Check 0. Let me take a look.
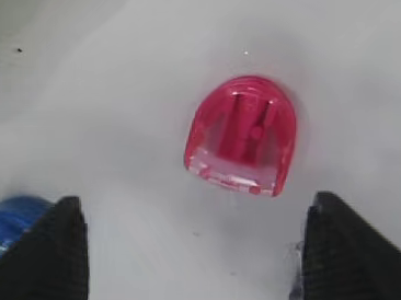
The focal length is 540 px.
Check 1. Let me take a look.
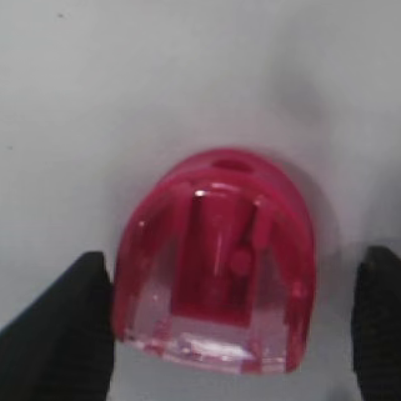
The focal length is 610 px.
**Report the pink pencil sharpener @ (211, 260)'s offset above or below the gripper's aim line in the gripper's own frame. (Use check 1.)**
0.007 meters up

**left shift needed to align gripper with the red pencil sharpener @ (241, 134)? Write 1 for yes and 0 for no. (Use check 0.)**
0

